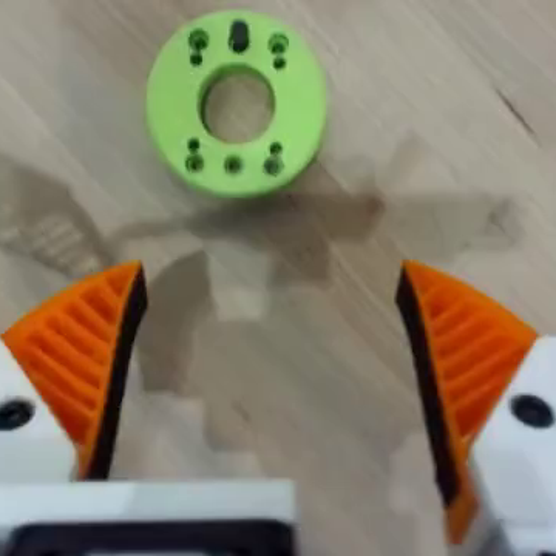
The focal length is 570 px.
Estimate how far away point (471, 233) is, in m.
0.296
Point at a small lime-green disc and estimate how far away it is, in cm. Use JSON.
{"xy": [232, 40], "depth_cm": 26.5}
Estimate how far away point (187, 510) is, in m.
0.109
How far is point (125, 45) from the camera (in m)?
0.288
